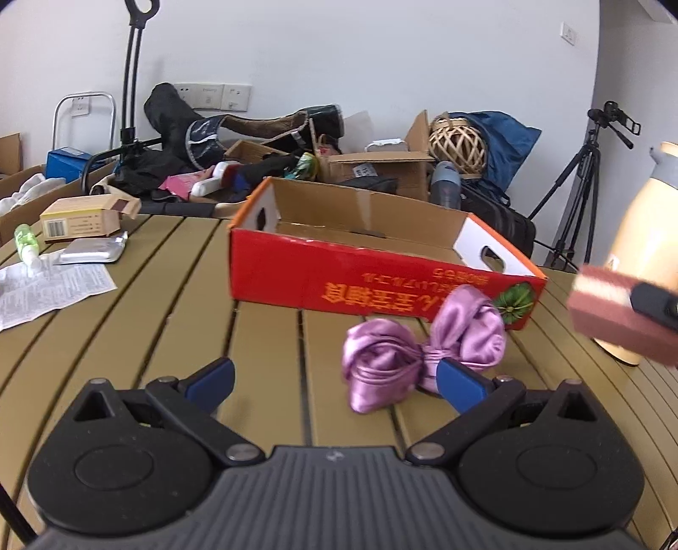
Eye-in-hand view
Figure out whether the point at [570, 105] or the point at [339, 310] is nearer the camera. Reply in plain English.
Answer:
Looking at the point at [339, 310] and the point at [570, 105], the camera sits closer to the point at [339, 310].
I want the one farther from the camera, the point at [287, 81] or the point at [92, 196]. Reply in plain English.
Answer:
Of the point at [287, 81] and the point at [92, 196], the one sitting further away is the point at [287, 81].
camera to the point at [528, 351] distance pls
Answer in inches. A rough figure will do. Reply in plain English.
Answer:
The point at [528, 351] appears at a camera distance of 12 in.
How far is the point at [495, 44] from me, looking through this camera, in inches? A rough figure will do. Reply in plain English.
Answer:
The camera is separated from the point at [495, 44] by 32 in.
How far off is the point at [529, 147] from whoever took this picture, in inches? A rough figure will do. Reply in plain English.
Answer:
Along the camera's viewing axis, the point at [529, 147] is 32 in out.
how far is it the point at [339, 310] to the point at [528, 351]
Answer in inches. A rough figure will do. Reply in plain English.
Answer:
distance from the point at [339, 310] to the point at [528, 351] is roughly 9 in
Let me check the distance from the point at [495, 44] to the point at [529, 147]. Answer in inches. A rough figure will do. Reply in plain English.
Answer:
The point at [529, 147] lies at a distance from the point at [495, 44] of about 18 in.
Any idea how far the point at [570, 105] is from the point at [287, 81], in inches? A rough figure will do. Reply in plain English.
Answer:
As the crow flies, the point at [570, 105] to the point at [287, 81] is 47 in.
